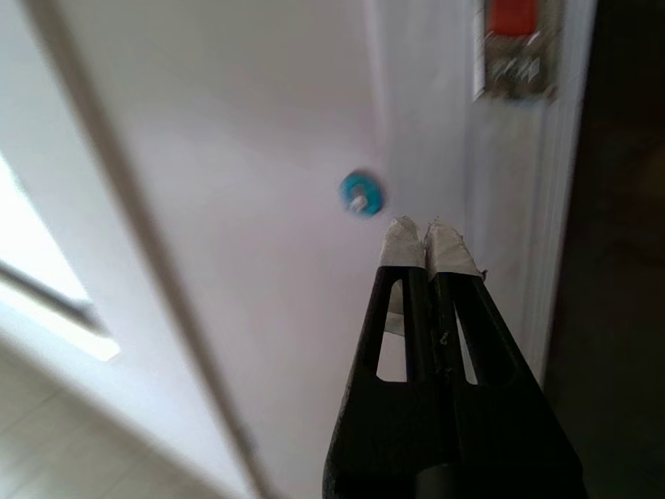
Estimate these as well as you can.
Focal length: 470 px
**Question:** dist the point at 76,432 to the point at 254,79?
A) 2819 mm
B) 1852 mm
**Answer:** B) 1852 mm

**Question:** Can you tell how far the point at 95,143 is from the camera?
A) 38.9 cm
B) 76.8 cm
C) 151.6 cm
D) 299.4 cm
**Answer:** B) 76.8 cm

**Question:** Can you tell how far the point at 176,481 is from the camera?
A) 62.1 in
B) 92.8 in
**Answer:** A) 62.1 in

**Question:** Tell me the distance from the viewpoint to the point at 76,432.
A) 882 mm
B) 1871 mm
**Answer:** B) 1871 mm

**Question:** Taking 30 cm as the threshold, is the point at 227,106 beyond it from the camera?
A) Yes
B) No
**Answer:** A) Yes

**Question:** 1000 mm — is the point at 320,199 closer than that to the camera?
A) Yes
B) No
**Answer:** A) Yes

